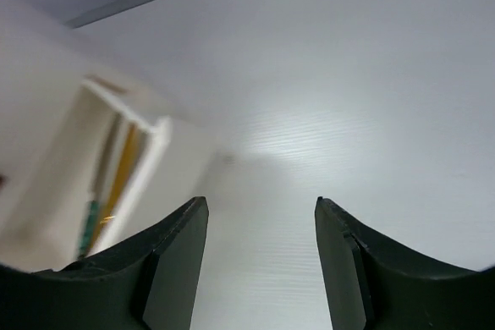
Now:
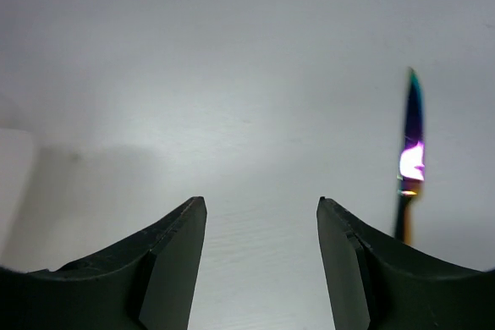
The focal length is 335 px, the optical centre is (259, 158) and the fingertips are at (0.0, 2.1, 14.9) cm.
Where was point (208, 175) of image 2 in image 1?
[322, 187]
